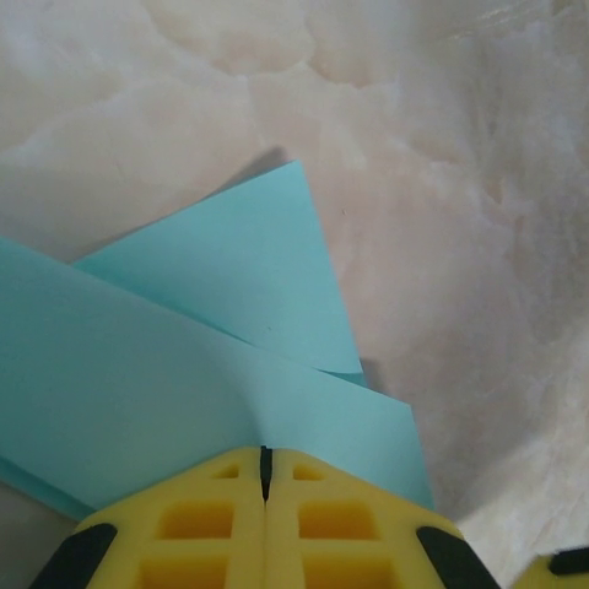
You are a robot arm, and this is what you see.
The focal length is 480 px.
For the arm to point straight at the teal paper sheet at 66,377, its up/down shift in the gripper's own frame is 3.0 centimeters up.
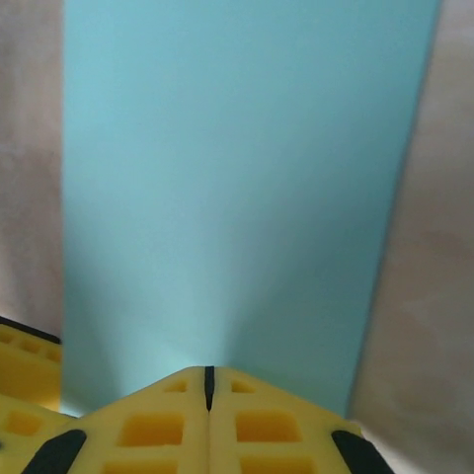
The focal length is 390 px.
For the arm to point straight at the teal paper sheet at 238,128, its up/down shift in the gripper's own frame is 5.6 centimeters up.
